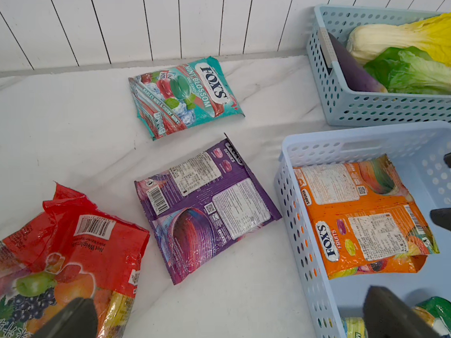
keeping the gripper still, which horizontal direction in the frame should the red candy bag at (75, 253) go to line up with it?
right

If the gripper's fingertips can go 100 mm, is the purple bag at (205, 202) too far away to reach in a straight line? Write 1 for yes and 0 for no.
1

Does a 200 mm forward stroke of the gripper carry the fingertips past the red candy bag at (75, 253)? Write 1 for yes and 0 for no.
1

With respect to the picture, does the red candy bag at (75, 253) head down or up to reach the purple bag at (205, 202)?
up

